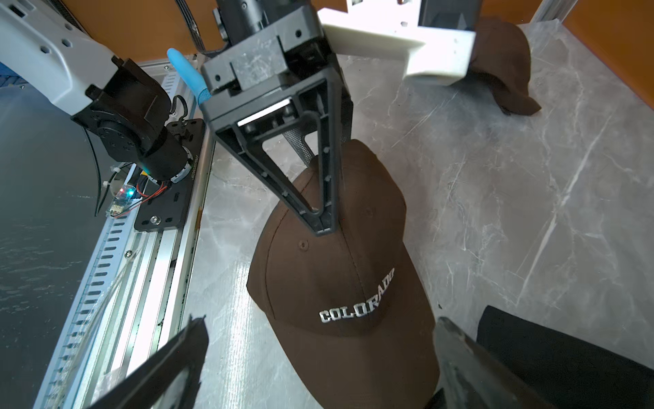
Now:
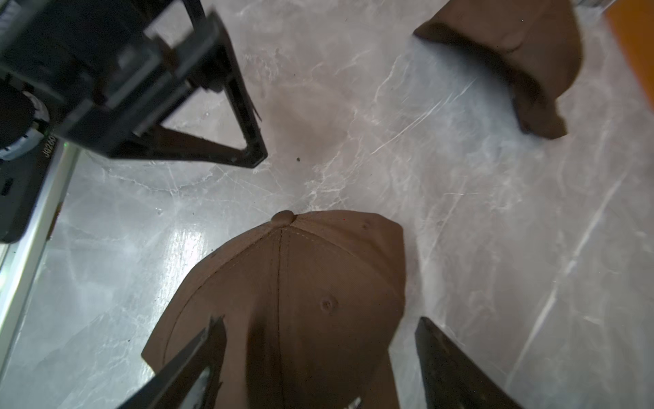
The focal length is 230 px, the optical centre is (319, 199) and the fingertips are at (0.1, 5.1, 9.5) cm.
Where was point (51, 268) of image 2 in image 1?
[203, 238]
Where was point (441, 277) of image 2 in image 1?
[457, 218]
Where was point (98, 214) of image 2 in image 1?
[225, 206]
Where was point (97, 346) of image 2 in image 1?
[235, 278]
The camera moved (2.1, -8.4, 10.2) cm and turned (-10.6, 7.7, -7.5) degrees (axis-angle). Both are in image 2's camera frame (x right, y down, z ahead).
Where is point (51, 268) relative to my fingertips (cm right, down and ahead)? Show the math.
Match in image 1: (203, 238)
Lens distortion: small
Without the rotation = (203, 238) rotated by (10.6, -7.7, 7.5) degrees = (161, 178)
Shift in x = 161 - 51 = 110 px
Pixels from centre = 161 - 319 = -158 px
Depth = (focal length * move right - pixels from centre * move ahead) / shift = (230 * 2.1 - (-158) * 10.2) / 110 = (483 - (-1611.6)) / 110 = 2094.6 / 110 = 19.0 cm
Right of the camera ≈ -22.3 cm
Down from the camera ≈ 5.3 cm
From the fingertips = (right, down, depth) - fingertips = (-22.3, 5.3, 19.0) - (0.1, 5.1, 9.5) = (-22.4, 0.2, 9.5) cm
If I closed now, would that point be between the fingertips? no
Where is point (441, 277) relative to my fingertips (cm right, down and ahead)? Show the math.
Match in image 1: (457, 218)
Lens distortion: small
Without the rotation = (457, 218) rotated by (10.6, -7.7, 7.5) degrees = (417, 190)
Shift in y = 190 - 277 = -87 px
Pixels from centre = 190 - 199 = -9 px
Depth = (focal length * move down - pixels from centre * move ahead) / shift = (230 * (-8.4) - (-9) * 10.2) / (-87) = (-1932 - (-91.8)) / (-87) = -1840.2 / (-87) = 21.2 cm
Right of the camera ≈ 11.3 cm
Down from the camera ≈ 6.7 cm
From the fingertips = (right, down, depth) - fingertips = (11.3, 6.7, 21.2) - (0.1, 5.1, 9.5) = (11.2, 1.6, 11.7) cm
If I closed now, would that point be between the fingertips? no
